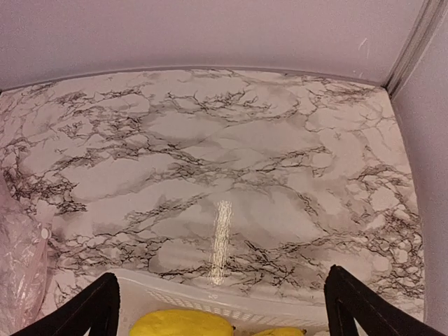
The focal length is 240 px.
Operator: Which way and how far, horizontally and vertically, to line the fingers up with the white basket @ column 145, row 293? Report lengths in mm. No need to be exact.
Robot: 98 millimetres left, then 189 millimetres down.
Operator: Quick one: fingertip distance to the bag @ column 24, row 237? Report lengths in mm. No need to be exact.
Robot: 438 millimetres.
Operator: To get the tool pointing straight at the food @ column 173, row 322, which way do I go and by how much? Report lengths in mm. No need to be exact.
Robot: 51 millimetres left, then 170 millimetres down.
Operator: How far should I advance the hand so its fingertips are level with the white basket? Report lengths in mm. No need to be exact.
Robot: 119 millimetres.
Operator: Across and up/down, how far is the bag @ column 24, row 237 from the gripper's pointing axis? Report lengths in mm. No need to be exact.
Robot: 358 millimetres left, then 176 millimetres down.
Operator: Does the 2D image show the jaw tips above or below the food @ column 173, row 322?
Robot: Above.
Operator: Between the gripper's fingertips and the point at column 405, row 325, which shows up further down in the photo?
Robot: The point at column 405, row 325.
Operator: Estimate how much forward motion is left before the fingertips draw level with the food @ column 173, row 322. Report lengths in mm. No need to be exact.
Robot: 68 millimetres.
